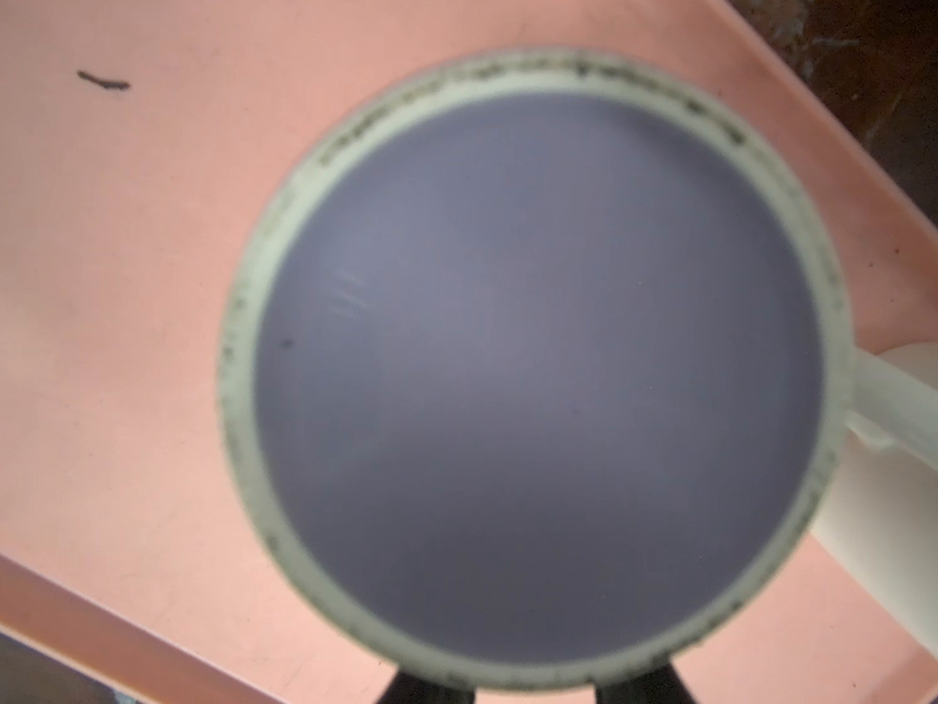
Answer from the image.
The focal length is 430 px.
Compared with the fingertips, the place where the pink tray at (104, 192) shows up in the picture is higher.
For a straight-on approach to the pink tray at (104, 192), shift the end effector 11.9 cm to the left and 6.5 cm up.
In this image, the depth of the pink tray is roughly 12.1 cm.
